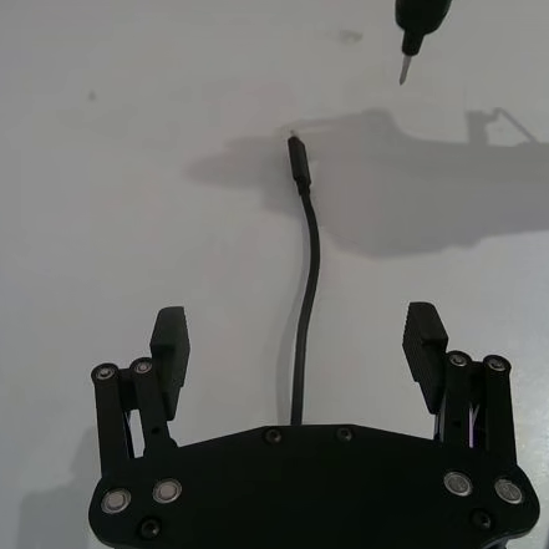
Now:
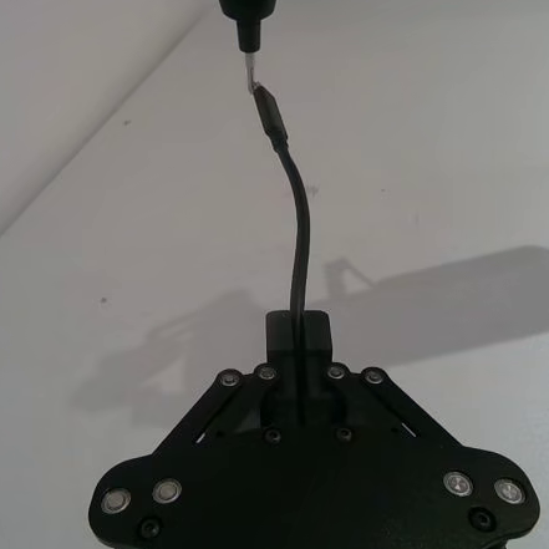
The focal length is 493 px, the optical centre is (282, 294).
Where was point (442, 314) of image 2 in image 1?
[477, 192]
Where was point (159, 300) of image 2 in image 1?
[161, 109]
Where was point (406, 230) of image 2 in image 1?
[454, 100]
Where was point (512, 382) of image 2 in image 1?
[537, 274]
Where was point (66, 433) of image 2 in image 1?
[32, 226]
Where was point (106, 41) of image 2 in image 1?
out of view
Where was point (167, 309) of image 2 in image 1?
[169, 120]
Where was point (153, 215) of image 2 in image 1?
[166, 16]
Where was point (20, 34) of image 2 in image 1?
out of view
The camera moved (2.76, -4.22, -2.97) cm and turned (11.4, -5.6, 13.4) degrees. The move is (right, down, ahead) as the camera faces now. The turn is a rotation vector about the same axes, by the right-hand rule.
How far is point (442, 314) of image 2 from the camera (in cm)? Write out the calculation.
Same point in image 1: (477, 192)
Lens distortion: small
With the camera's turn undone = (477, 192) rotated by (-11.4, 5.6, -13.4) degrees = (509, 240)
Parallax in y = 240 - 314 = -74 px
Pixels from centre = 240 - 294 = -54 px
Depth = (focal length · move down - pixels from centre · move ahead) / parallax = (493 · (-4.22) - (-54) · (-2.97)) / (-74) = (-2080.46 - 160.38) / (-74) = -2240.84 / (-74) = 30.3 cm
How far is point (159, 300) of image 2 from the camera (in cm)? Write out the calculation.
Same point in image 1: (161, 109)
Lens distortion: small
With the camera's turn undone = (161, 109) rotated by (-11.4, 5.6, -13.4) degrees = (189, 241)
Parallax in y = 241 - 300 = -59 px
Pixels from centre = 241 - 294 = -53 px
Depth = (focal length · move down - pixels from centre · move ahead) / parallax = (493 · (-4.22) - (-53) · (-2.97)) / (-59) = (-2080.46 - 157.41) / (-59) = -2237.87 / (-59) = 37.9 cm
